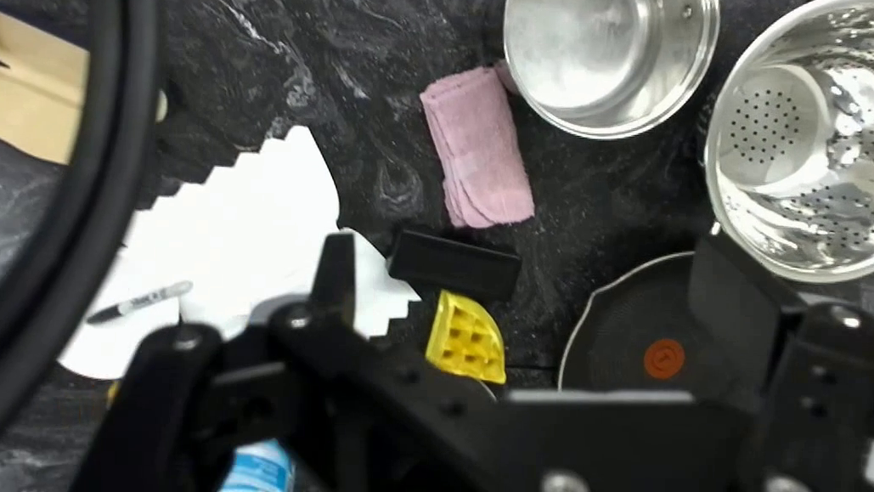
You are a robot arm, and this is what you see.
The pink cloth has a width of 7.2cm.
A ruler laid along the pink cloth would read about 14.4cm.
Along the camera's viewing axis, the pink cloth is 58.4cm out.
